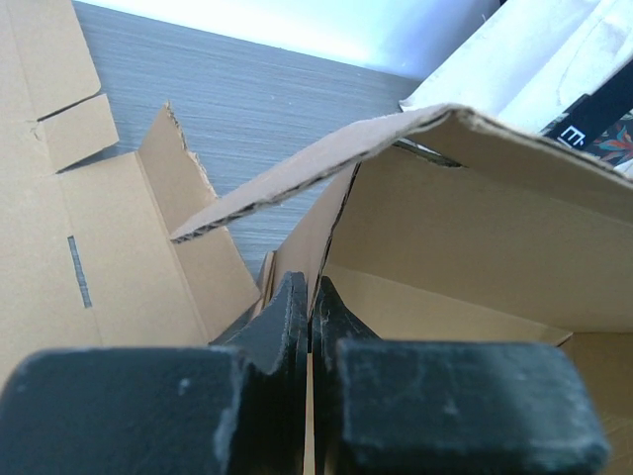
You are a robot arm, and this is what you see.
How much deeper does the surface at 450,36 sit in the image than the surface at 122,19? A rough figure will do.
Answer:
14cm
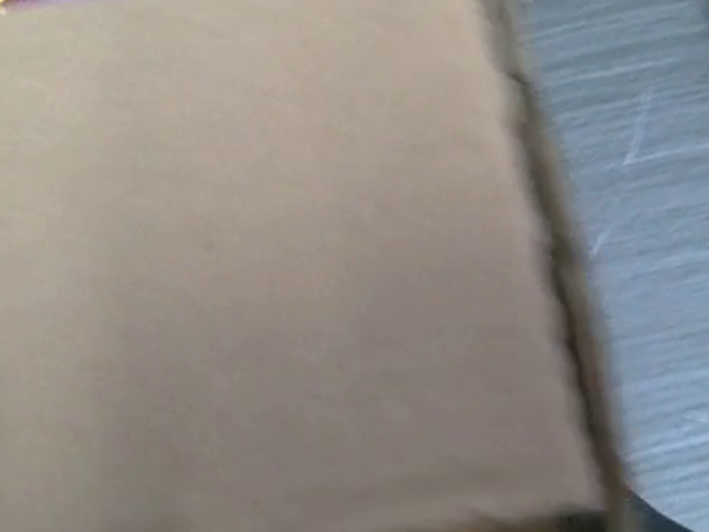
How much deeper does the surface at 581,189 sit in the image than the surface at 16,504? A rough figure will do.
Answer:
20cm
